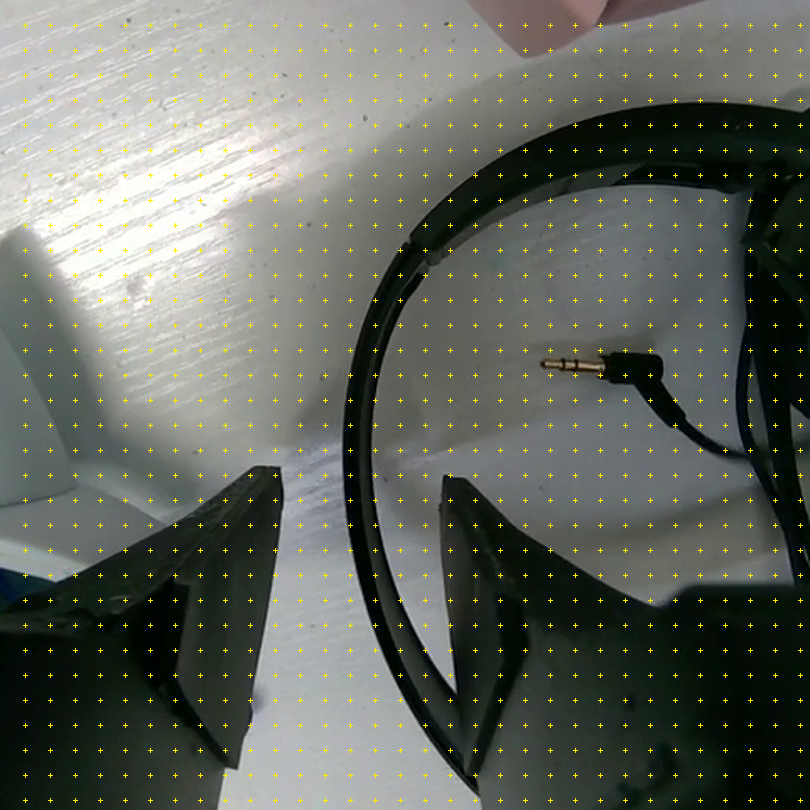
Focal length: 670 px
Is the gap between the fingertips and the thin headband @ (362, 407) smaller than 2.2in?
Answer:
Yes
